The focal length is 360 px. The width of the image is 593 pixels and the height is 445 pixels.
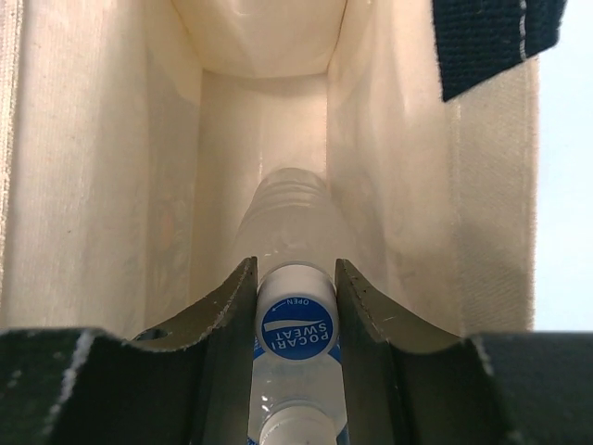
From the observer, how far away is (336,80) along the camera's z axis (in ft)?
0.86

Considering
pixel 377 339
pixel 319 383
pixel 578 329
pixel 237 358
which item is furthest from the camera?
pixel 578 329

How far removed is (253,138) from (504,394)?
0.30 meters

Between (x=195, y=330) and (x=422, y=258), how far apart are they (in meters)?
0.08

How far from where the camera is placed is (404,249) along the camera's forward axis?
0.14 metres

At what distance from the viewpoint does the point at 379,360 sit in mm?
67

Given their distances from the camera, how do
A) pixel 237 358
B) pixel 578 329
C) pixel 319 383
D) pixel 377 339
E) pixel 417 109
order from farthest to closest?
1. pixel 578 329
2. pixel 319 383
3. pixel 417 109
4. pixel 237 358
5. pixel 377 339

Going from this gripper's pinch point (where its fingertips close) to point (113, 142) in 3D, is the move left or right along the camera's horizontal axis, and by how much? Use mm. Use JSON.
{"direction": "left", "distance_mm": 71}

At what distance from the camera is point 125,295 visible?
0.16 m

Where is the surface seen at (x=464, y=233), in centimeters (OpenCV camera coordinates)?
(4.5, 0.2, 9.8)

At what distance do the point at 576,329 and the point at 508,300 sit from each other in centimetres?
36.0

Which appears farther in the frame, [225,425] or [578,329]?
[578,329]

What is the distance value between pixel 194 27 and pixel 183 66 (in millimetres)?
32

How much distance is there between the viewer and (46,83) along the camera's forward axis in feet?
0.35

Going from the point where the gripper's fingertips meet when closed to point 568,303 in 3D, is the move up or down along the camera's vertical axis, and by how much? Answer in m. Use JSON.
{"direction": "down", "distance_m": 0.060}

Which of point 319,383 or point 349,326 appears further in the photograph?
point 319,383

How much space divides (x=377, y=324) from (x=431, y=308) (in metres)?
0.05

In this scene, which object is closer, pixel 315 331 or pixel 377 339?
pixel 377 339

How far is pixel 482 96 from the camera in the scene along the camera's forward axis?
0.288 feet

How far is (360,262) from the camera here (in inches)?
8.31

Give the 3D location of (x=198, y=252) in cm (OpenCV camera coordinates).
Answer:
(-9.1, 2.4, 32.2)

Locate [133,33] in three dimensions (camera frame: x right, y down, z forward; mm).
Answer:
(-67, -76, 143)

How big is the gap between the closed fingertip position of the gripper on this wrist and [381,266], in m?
0.05

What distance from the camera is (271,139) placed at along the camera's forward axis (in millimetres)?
315

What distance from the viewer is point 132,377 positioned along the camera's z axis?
4.3cm

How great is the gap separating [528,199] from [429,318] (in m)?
0.06

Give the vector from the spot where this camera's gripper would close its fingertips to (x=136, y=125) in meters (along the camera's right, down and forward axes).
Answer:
(-0.071, -0.060, 0.008)
